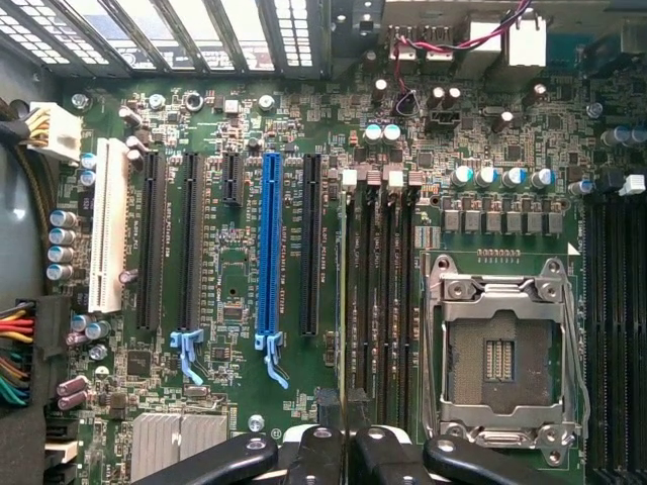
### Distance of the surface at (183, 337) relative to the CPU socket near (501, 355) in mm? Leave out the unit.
157

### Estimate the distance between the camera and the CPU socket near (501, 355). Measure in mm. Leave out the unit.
197

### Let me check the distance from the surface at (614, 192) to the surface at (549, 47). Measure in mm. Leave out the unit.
79

